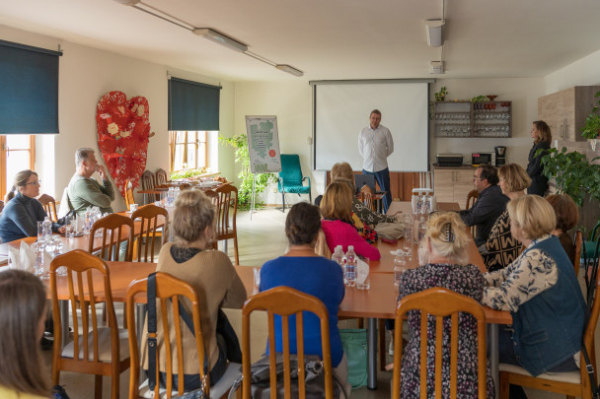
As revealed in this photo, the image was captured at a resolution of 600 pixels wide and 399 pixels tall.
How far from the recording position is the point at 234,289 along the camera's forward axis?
2704mm

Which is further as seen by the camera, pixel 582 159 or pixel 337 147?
pixel 337 147

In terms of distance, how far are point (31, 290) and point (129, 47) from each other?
649 cm

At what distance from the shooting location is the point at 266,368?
2.42 m

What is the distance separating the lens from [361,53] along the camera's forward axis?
7.89 metres

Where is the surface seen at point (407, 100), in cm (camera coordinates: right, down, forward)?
(209, -192, 1166)

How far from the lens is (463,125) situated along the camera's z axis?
11.4 m

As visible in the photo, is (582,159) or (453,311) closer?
(453,311)

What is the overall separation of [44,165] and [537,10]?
5402 mm

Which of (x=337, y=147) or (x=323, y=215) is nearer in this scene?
(x=323, y=215)

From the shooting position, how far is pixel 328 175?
12249mm

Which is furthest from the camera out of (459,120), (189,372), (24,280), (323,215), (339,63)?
(459,120)

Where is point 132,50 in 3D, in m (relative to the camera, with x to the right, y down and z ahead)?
(-2.13, -1.90, 7.63)

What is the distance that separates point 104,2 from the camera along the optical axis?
15.7 feet

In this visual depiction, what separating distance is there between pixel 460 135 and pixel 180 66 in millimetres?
5403

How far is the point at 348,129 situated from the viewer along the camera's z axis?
12.0 meters

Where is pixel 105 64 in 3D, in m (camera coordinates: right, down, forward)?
(-2.50, -1.73, 7.66)

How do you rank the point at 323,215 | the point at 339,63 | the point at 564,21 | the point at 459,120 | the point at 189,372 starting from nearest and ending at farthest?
the point at 189,372 < the point at 323,215 < the point at 564,21 < the point at 339,63 < the point at 459,120

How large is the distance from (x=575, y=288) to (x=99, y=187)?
4474 mm

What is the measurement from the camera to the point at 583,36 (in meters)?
6.61

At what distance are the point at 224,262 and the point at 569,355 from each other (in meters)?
1.57

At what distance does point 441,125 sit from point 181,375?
9.89m

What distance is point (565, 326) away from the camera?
8.70ft
